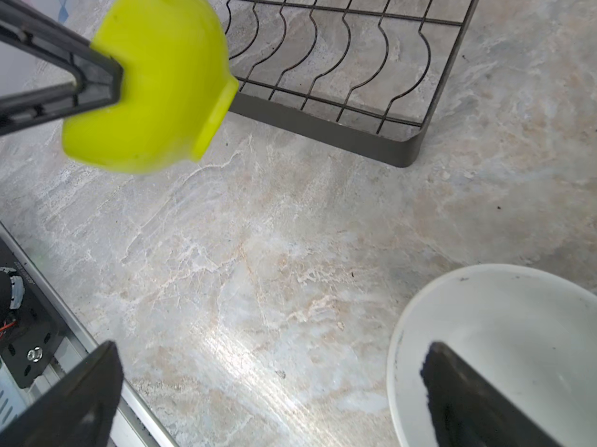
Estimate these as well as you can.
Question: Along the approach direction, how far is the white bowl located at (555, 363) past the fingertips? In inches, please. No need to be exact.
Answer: Estimated 3 inches.

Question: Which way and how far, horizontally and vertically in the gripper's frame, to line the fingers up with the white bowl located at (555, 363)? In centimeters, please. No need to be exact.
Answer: Shift 18 centimeters right and 10 centimeters down.

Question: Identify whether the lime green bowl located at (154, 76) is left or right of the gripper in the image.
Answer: My answer: left.

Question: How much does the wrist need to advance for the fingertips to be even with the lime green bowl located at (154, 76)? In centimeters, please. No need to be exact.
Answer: About 9 centimeters.

